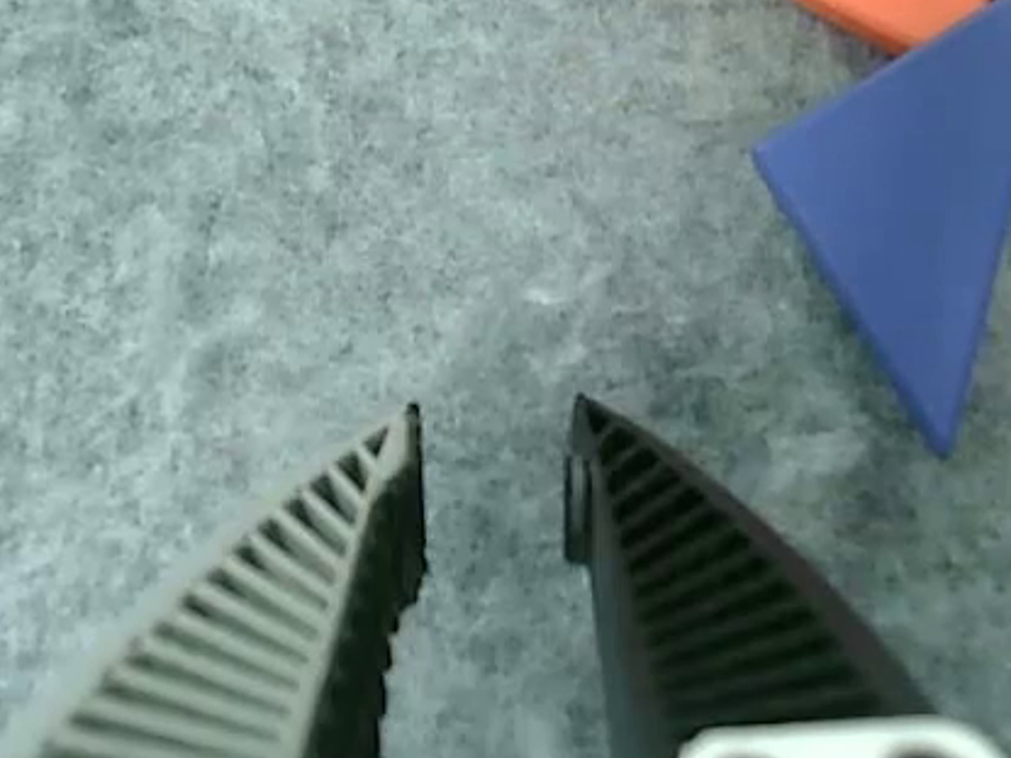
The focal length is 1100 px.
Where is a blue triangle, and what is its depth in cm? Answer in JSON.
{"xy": [897, 176], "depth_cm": 14.4}
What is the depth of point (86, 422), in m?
0.154
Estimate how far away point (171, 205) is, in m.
0.160
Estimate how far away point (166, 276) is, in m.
0.158
